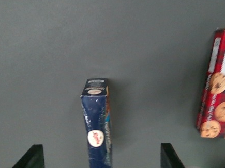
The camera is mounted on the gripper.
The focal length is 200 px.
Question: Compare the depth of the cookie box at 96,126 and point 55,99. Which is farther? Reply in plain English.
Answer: Point 55,99 is the farther one.

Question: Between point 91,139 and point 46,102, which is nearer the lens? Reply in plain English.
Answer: Point 91,139.

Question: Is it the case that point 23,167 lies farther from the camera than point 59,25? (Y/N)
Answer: N

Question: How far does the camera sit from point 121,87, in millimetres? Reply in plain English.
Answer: Approximately 433 mm.

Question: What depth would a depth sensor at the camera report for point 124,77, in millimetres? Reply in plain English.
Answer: Maybe 429 mm.

